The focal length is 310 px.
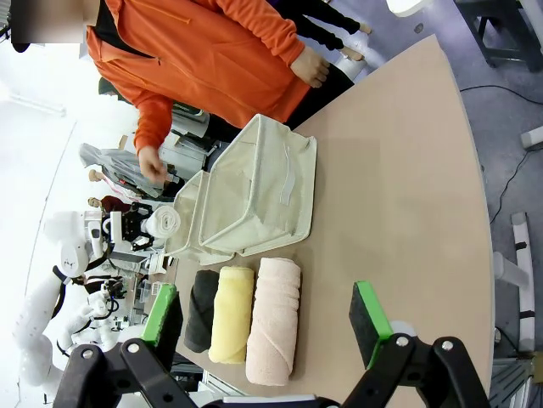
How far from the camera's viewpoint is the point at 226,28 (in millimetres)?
645

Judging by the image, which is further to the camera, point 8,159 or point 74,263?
point 8,159

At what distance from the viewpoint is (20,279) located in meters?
3.595

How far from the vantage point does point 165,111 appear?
86.1 centimetres

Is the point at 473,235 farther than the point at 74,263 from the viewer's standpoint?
No

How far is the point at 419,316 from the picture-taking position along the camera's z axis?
0.322 m

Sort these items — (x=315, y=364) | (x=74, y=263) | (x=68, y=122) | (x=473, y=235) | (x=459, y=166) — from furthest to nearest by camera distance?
(x=68, y=122) > (x=74, y=263) > (x=315, y=364) > (x=459, y=166) > (x=473, y=235)

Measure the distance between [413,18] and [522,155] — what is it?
3.884 feet

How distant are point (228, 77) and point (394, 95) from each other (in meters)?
0.453

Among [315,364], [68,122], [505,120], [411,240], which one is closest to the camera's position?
[411,240]

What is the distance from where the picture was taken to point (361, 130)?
499 millimetres

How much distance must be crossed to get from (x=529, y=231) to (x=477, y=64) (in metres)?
0.830

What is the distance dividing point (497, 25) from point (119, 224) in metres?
1.727

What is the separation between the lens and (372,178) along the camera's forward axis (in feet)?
1.477

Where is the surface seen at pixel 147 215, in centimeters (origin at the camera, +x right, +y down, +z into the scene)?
(-33.9, 1.3, 78.8)

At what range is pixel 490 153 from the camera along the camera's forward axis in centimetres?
102.6

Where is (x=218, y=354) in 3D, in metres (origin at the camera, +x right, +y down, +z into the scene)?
(-0.112, 0.300, 0.588)

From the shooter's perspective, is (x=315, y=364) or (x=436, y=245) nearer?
(x=436, y=245)

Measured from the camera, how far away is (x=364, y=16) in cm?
199.2

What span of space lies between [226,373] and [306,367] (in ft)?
1.009

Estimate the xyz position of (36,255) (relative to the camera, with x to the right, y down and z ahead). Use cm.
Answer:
(-375.6, 71.5, 385.8)

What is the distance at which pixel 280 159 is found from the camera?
54.9cm

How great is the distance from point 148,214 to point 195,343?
0.365 meters
